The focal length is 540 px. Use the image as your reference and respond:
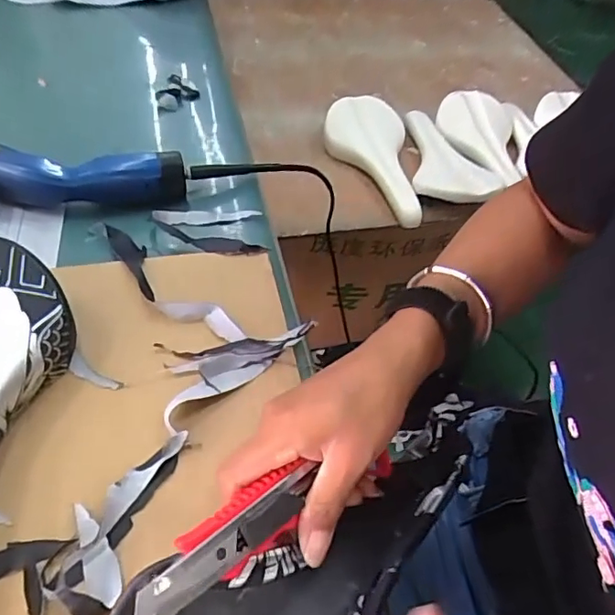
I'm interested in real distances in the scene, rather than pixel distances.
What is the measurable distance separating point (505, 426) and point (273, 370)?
204 mm

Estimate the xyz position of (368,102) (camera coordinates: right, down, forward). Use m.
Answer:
(0.106, -0.357, 0.945)

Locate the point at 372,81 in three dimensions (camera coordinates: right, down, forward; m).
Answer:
(0.132, -0.462, 1.110)

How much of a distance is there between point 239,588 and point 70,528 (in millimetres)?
109

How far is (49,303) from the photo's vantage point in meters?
0.362

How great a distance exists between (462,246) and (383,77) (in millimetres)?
855

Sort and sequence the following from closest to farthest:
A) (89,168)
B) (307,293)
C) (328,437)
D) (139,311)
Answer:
(328,437) < (139,311) < (89,168) < (307,293)

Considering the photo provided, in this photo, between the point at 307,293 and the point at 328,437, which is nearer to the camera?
the point at 328,437

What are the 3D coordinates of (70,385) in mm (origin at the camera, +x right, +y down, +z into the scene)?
(-161, 53, 369)

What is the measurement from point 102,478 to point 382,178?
0.685 meters

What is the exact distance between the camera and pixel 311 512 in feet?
0.912

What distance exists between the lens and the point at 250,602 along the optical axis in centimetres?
27.1

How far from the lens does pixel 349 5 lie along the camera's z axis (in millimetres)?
1301

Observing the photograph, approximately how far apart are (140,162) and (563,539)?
17.67 inches

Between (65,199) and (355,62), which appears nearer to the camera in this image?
(65,199)

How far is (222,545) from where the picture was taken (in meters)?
0.259

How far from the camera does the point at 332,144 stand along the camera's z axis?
35.93 inches

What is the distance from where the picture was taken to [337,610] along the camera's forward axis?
278 mm

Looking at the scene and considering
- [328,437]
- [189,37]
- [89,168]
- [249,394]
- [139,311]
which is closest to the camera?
[328,437]

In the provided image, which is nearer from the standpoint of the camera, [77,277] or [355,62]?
[77,277]

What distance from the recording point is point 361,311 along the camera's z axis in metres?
1.148

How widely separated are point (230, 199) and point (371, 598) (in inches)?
15.71

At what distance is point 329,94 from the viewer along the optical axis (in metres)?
1.090
